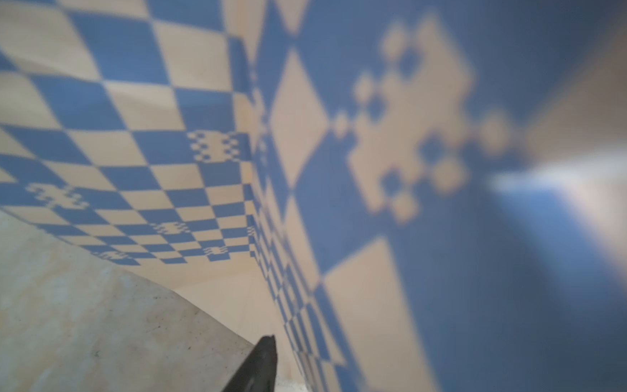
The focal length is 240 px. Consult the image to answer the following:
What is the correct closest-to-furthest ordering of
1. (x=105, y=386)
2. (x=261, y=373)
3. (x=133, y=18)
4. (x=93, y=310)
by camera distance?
1. (x=133, y=18)
2. (x=261, y=373)
3. (x=105, y=386)
4. (x=93, y=310)

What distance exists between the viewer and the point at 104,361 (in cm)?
19.1

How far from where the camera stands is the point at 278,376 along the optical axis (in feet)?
0.631

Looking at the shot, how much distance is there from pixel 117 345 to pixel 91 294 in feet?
0.163

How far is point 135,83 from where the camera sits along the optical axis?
0.193 feet

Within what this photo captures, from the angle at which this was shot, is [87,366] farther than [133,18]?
Yes

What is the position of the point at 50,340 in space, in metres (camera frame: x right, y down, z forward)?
(-0.204, 0.105, 0.195)

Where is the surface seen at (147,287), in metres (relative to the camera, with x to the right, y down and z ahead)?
(-0.147, 0.077, 0.220)

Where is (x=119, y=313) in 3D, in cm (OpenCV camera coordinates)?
(-16.2, 9.2, 20.8)

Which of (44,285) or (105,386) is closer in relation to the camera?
(105,386)

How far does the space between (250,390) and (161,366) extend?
0.594 ft

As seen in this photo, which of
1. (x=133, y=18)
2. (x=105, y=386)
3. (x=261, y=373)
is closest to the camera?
(x=133, y=18)

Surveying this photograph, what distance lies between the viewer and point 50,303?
0.208 meters

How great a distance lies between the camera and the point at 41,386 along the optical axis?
0.179 metres

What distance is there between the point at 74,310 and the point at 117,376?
6.5 centimetres

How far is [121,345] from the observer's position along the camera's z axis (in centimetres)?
19.7

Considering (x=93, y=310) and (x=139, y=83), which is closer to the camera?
(x=139, y=83)

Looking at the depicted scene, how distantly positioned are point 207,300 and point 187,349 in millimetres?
36

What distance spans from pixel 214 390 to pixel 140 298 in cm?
9.8

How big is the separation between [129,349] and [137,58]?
8.95 inches

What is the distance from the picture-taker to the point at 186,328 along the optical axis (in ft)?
0.675

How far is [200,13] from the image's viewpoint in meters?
0.050

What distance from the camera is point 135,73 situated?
0.188 ft
